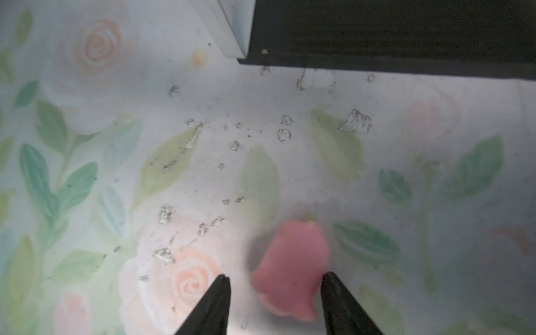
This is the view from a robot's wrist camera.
<question>What move in the plane perpendicular to the gripper's axis makes the tool tip face the pink pig head-on in cm? Answer in a sentence.</question>
<answer>Before approaching the pink pig, the arm must first move 0.9 centimeters to the right and 0.7 centimeters down.</answer>
